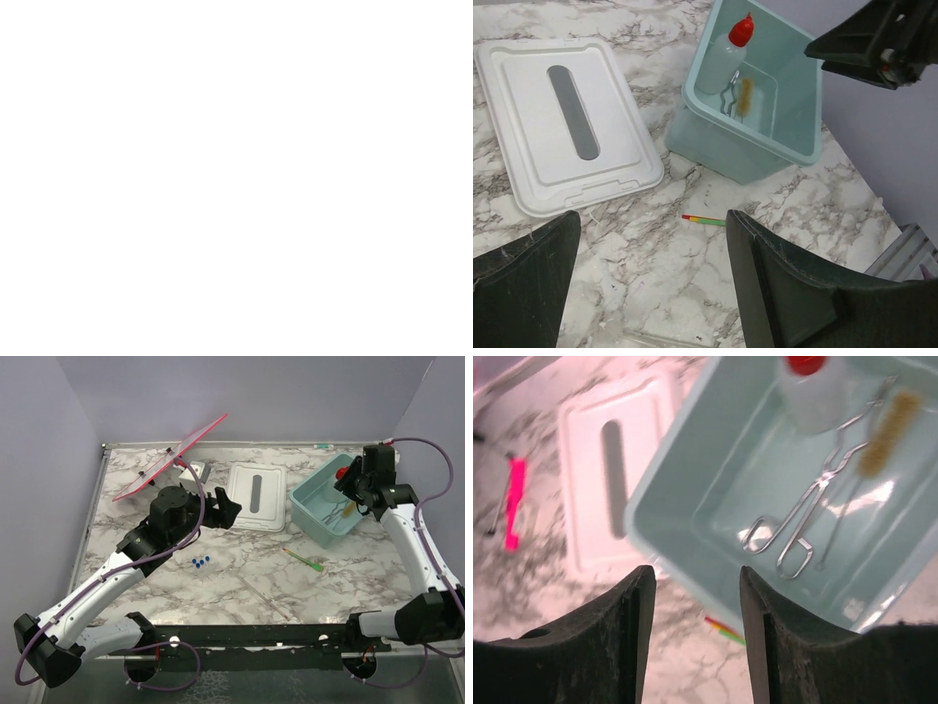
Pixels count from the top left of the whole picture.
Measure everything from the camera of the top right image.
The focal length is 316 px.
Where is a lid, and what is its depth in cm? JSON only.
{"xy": [526, 123], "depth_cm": 43.5}
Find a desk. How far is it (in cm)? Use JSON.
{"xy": [795, 210], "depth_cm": 57.5}
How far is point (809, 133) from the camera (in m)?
0.467
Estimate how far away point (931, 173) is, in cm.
61.6
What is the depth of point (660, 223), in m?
0.466
